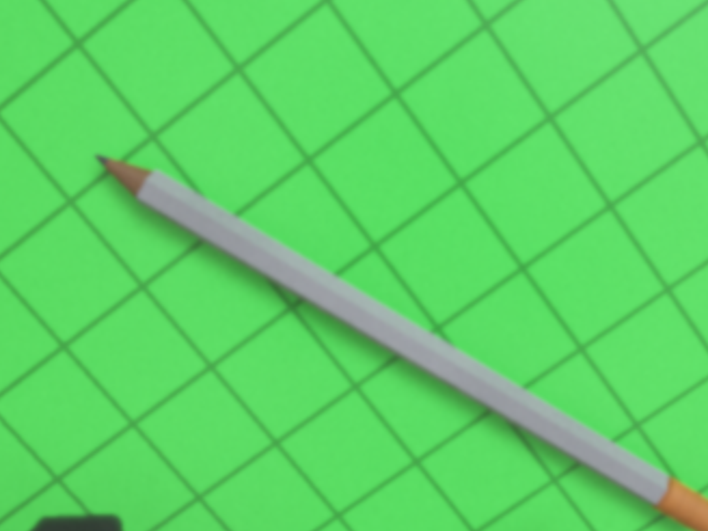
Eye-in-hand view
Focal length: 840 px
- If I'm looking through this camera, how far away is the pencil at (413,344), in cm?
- About 15.2 cm from the camera.
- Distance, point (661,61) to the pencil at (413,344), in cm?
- ~6.7 cm
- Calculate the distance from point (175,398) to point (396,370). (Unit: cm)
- About 4.3 cm apart.
